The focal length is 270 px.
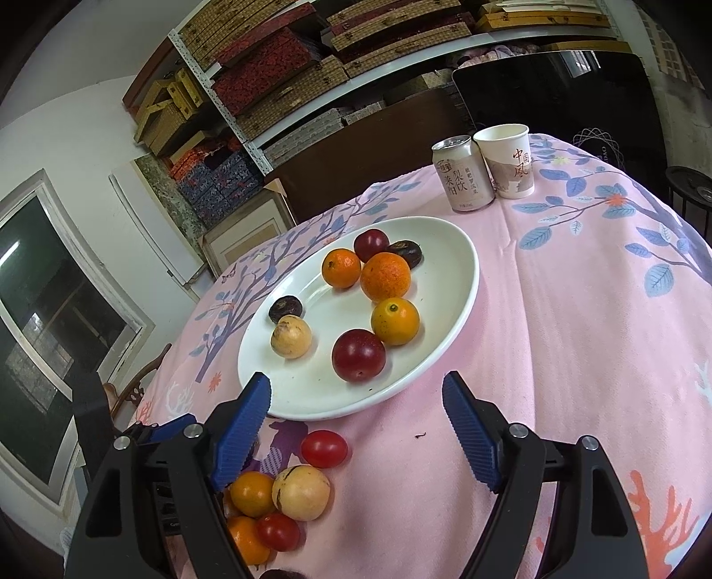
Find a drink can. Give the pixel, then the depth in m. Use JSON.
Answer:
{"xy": [463, 178], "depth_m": 0.287}

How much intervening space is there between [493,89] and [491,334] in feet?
3.175

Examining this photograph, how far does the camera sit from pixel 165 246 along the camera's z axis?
1.231 metres

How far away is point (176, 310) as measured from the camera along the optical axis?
4.119ft

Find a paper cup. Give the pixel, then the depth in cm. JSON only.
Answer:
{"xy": [507, 161], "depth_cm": 24.9}

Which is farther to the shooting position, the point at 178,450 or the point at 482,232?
the point at 482,232

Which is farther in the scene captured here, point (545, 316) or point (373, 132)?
point (373, 132)

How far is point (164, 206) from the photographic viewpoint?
1234mm

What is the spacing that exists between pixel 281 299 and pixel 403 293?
16.0cm

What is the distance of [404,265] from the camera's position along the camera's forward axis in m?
0.238

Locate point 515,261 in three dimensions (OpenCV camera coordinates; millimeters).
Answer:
(142, -38, 216)

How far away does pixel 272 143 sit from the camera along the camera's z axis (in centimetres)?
109.9

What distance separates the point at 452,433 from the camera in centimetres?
14.9

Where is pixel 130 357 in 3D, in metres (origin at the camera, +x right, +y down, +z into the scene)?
(-1.106, 0.261, 0.977)

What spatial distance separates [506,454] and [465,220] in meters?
0.299

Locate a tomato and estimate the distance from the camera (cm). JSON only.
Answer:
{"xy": [324, 449], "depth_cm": 16.0}

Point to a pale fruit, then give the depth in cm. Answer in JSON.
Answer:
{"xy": [301, 492], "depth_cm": 13.6}

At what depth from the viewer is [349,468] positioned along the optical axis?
6.43 inches

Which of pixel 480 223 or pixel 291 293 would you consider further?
pixel 291 293

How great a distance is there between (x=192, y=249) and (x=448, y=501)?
5.575 feet

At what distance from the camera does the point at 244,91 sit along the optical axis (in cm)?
79.2
